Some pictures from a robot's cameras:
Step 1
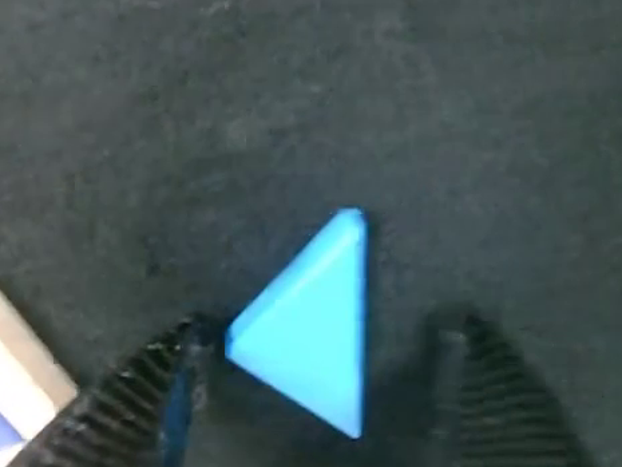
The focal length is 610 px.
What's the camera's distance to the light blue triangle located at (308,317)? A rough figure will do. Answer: The camera is 109 millimeters from the light blue triangle located at (308,317).
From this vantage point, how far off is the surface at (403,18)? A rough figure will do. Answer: 95 millimeters or so.
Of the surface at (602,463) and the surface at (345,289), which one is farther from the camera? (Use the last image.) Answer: The surface at (602,463) is the more distant one.
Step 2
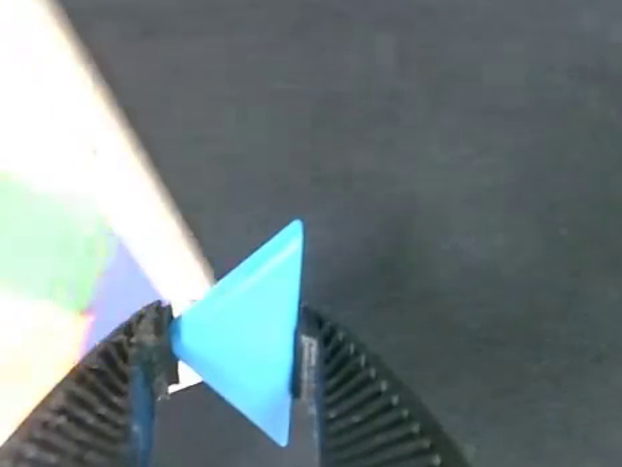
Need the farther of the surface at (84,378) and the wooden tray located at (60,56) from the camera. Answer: It's the wooden tray located at (60,56).
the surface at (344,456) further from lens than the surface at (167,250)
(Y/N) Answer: N
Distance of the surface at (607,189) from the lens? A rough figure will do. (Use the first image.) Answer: Somewhere near 110 millimeters.
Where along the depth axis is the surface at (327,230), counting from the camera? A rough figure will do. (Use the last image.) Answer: Looks like 184 millimeters.
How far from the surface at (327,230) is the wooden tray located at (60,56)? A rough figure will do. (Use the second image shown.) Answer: Best guess: 88 millimeters.
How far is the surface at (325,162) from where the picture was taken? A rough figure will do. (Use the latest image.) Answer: About 176 millimeters from the camera.
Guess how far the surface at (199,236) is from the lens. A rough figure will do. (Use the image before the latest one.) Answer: Its depth is about 108 millimeters.
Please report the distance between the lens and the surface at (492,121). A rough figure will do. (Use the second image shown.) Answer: I'd say 177 millimeters.
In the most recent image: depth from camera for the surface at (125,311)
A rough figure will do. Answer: Its depth is about 184 millimeters.
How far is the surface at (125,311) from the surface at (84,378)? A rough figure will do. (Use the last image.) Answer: My estimate is 82 millimeters.
